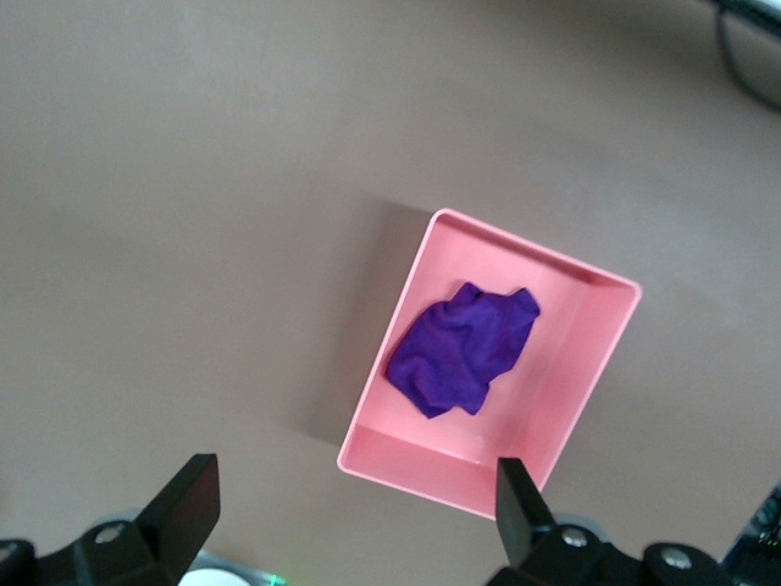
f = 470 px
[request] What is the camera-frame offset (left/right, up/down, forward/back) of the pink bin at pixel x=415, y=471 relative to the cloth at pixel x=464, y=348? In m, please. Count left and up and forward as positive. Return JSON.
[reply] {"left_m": 0.059, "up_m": -0.154, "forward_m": 0.008}
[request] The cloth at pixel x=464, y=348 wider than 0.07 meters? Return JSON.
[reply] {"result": true}
